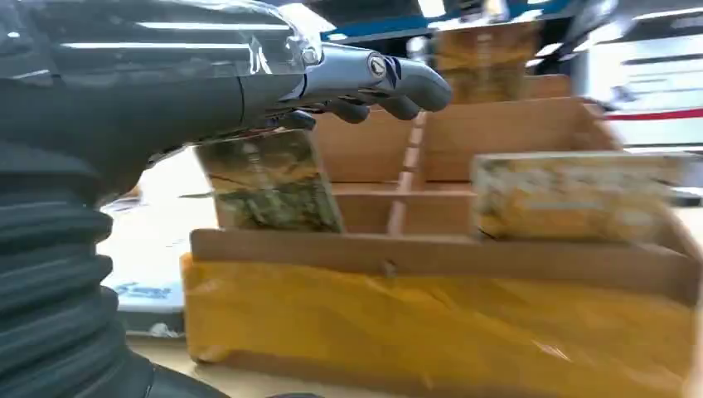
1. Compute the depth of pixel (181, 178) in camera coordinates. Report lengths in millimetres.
The photo places pixel (181, 178) at a depth of 627 mm.
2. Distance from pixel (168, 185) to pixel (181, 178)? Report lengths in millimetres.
distance from pixel (181, 178) to pixel (168, 185) is roughly 27 mm
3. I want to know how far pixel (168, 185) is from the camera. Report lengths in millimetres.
The z-distance from the camera to pixel (168, 185) is 607 mm.
